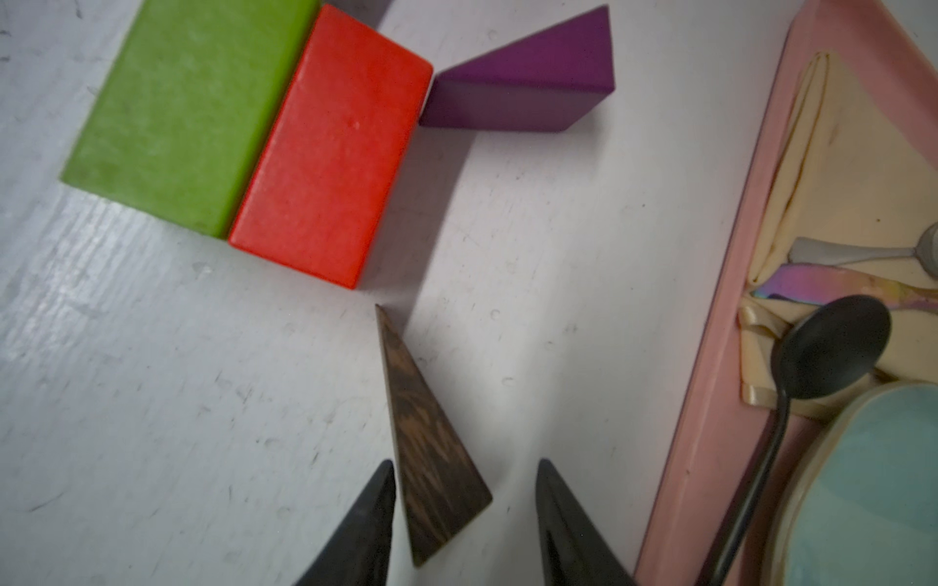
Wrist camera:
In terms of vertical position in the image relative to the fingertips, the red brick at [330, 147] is further up.
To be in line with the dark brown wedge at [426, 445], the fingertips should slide 0.4 in to the left.
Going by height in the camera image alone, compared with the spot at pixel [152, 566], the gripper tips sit higher.
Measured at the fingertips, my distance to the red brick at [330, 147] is 3.6 in.
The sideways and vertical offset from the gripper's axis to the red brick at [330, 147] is 1.3 in to the left and 3.2 in up.
